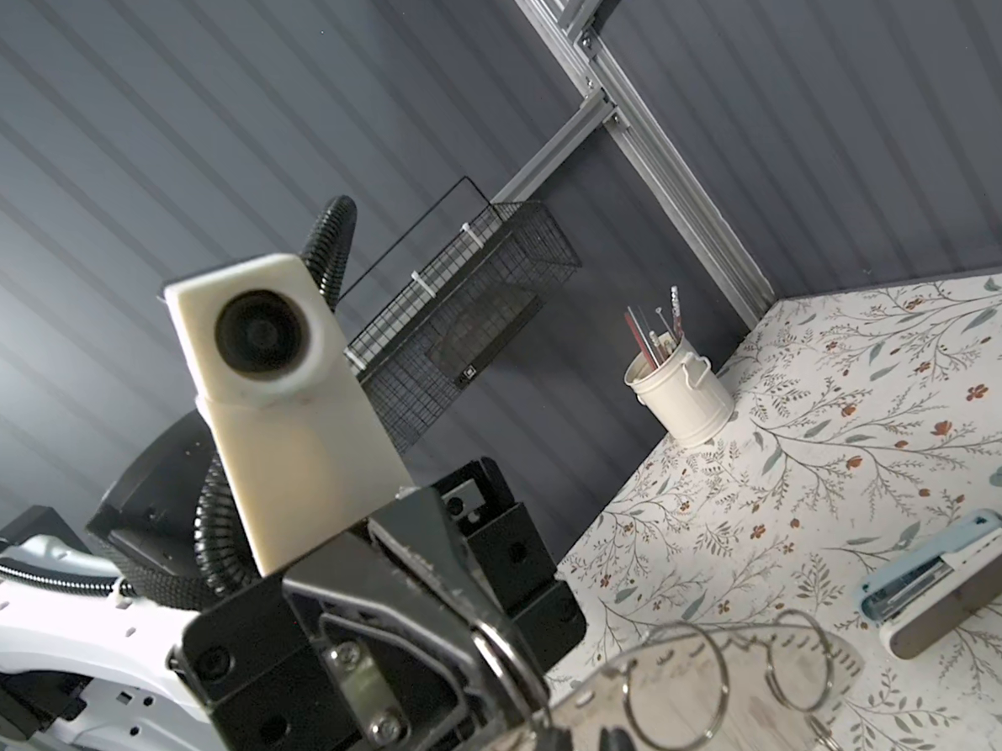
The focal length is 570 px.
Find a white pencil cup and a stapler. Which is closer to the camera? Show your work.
White pencil cup: pixel (685, 396), depth ≈ 70.5 cm
Stapler: pixel (931, 589), depth ≈ 35.2 cm
Comparison: 35.2 < 70.5
Closer to the camera: stapler
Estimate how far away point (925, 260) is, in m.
0.648
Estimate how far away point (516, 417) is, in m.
0.815
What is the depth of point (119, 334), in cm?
64.1
